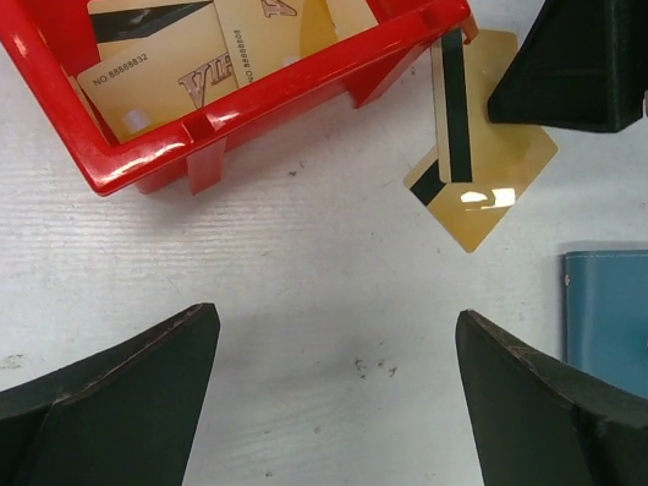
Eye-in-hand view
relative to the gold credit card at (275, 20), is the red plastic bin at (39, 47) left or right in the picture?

left

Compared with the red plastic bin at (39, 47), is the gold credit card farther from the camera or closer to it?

farther

